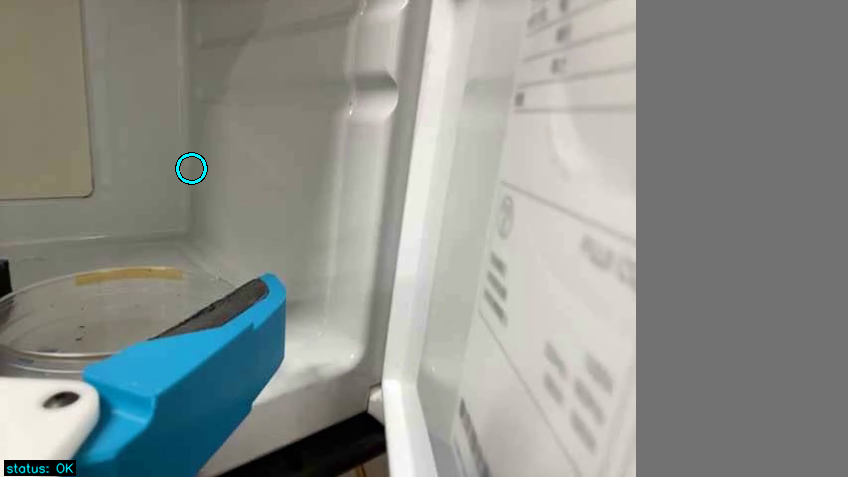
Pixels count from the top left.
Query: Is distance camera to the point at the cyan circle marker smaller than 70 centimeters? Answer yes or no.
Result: Yes.
